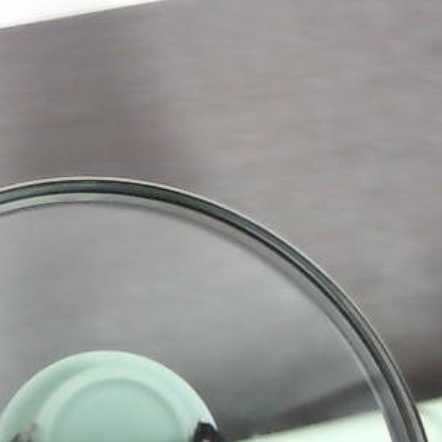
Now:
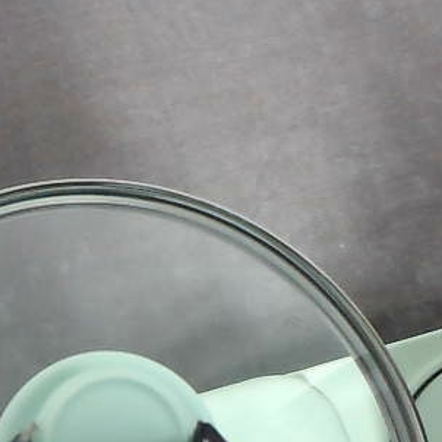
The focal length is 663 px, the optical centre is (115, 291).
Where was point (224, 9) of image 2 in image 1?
[328, 36]
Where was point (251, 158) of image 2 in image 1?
[355, 186]
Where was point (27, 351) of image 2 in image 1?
hidden
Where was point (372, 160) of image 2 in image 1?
out of view
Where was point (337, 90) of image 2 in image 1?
out of view
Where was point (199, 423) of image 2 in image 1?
on the gripper
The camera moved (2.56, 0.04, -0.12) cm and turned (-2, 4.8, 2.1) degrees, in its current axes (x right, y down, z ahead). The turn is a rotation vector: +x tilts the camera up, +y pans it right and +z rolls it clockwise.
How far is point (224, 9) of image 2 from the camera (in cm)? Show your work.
Match in image 1: (328, 36)
Lens distortion: small
Without the rotation = (328, 36) rotated by (2, -4.8, -2.1) degrees = (261, 9)
Shift in x = 261 - 224 = 37 px
Pixels from centre = 261 - 115 = 146 px
Depth = (focal length * move right - pixels from centre * move ahead) / shift = (663 * 2.56 - 146 * (-0.12)) / 37 = (1697.28 - (-17.52)) / 37 = 1714.8 / 37 = 46.3 cm
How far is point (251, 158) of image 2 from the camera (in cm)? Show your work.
Match in image 1: (355, 186)
Lens distortion: small
Without the rotation = (355, 186) rotated by (2, -4.8, -2.1) degrees = (291, 158)
Shift in x = 291 - 251 = 40 px
Pixels from centre = 291 - 115 = 176 px
Depth = (focal length * move right - pixels from centre * move ahead) / shift = (663 * 2.56 - 176 * (-0.12)) / 40 = (1697.28 - (-21.12)) / 40 = 1718.4 / 40 = 43.0 cm
